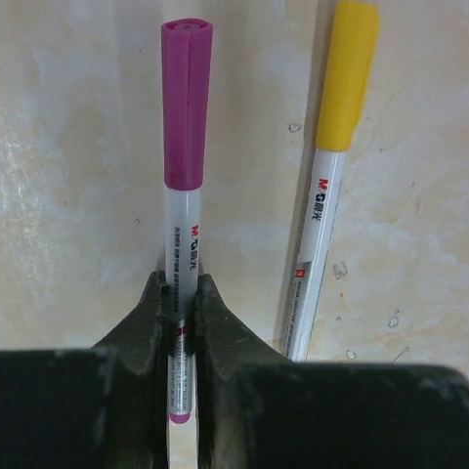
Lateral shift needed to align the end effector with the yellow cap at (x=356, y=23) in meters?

Roughly 0.047 m right.

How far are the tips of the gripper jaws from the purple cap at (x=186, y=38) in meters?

Around 0.090 m, I'd say.

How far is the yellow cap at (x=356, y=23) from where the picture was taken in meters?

It's 0.107 m away.

